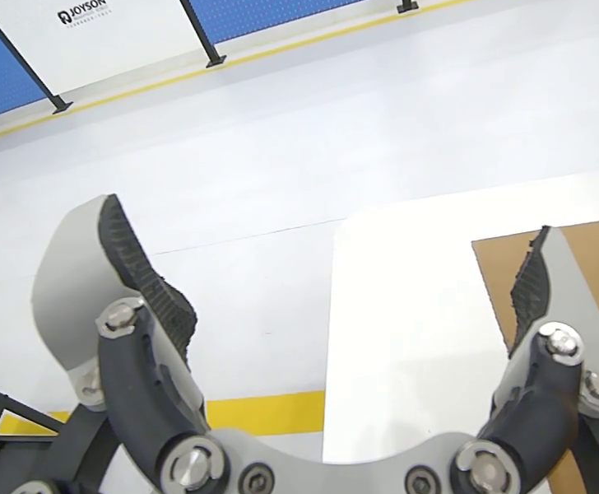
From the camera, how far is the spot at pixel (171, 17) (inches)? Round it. 105in.
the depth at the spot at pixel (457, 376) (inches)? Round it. 12in.
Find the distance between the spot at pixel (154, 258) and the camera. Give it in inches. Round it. 64in.
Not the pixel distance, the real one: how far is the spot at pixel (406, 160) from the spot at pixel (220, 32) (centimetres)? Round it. 196cm.
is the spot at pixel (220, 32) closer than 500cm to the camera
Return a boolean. True
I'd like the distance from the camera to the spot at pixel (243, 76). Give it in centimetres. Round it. 253cm.
